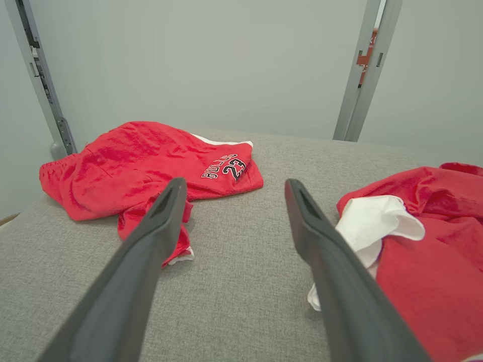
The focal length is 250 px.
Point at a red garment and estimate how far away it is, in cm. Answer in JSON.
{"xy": [107, 181], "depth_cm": 28.5}
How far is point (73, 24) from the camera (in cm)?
71.6
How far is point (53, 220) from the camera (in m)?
0.281
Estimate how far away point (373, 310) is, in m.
0.054
